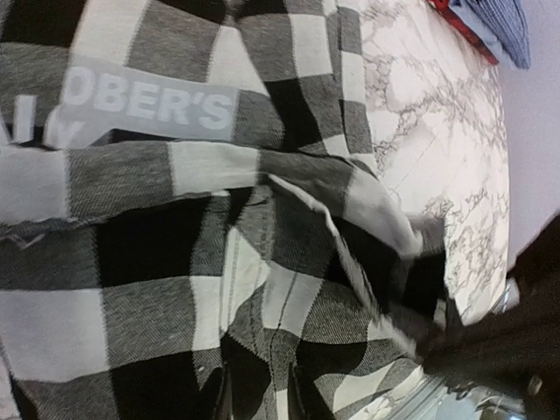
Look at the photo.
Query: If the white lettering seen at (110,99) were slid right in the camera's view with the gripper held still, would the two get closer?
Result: yes
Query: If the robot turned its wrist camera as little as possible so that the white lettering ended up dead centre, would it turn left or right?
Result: left
